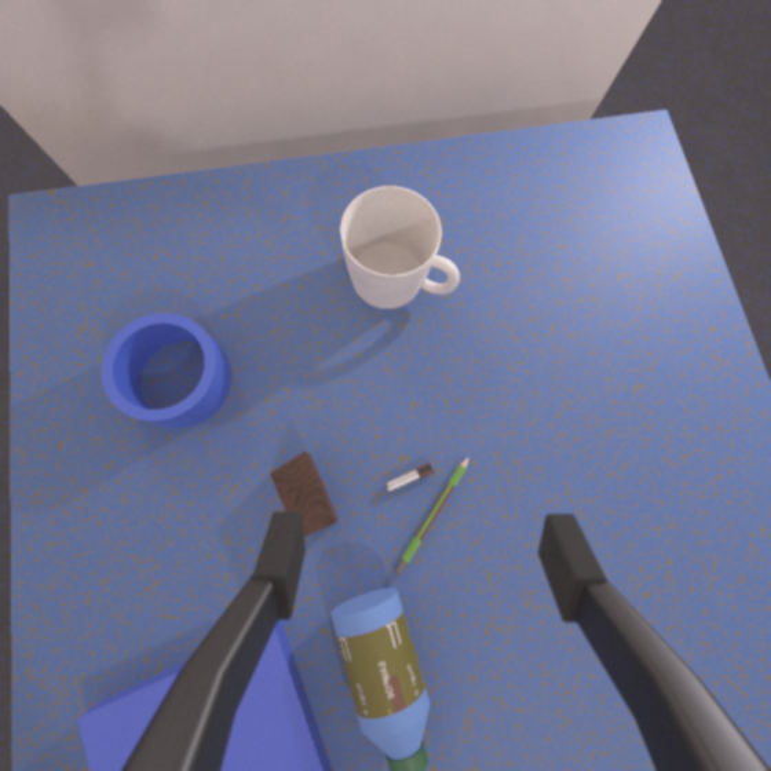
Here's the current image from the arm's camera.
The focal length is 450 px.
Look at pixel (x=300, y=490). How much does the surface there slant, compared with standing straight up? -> 45 degrees
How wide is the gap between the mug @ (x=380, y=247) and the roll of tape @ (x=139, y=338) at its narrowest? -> 136 mm
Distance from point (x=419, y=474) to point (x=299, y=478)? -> 106 mm
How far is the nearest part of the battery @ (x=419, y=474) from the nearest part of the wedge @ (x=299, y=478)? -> 51 mm
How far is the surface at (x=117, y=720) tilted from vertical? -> 90 degrees
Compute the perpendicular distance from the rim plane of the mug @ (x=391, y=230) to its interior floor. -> 80 mm
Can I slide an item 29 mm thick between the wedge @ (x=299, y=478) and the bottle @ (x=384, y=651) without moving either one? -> Yes
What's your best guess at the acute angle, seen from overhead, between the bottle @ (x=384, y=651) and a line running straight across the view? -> 73 degrees
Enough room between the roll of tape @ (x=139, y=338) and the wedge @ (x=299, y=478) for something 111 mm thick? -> No
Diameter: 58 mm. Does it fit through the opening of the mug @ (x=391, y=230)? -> Yes
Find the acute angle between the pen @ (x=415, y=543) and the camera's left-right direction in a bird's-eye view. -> 56 degrees
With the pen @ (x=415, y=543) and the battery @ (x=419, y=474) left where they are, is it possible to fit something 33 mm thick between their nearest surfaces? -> No
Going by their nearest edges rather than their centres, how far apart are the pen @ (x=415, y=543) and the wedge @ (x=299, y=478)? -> 64 mm
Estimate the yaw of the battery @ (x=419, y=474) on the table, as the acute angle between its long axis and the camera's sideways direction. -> 24 degrees
